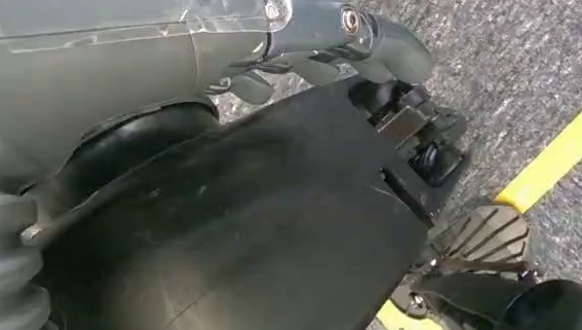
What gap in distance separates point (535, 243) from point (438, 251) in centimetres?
11.9

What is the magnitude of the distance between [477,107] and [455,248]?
0.582ft

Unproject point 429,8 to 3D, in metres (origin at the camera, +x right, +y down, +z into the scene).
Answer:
(0.172, -0.193, 0.535)

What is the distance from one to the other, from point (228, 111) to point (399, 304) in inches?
13.99

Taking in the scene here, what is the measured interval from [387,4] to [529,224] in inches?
12.90

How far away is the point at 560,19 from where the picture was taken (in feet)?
1.581

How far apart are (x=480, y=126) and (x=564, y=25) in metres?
0.148

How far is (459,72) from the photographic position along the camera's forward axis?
1.736 ft

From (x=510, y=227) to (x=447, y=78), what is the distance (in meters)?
0.200

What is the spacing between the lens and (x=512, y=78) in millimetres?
507

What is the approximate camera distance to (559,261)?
0.504 meters

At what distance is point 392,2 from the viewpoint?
0.551 meters

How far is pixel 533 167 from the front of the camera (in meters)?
0.506

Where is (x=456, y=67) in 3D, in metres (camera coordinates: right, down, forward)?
(0.205, -0.121, 0.530)

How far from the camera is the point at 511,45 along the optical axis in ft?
1.654

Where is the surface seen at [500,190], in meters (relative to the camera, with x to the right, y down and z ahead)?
(0.261, 0.032, 0.522)

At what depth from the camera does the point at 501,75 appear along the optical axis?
0.511 m

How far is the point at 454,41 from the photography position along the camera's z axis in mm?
528
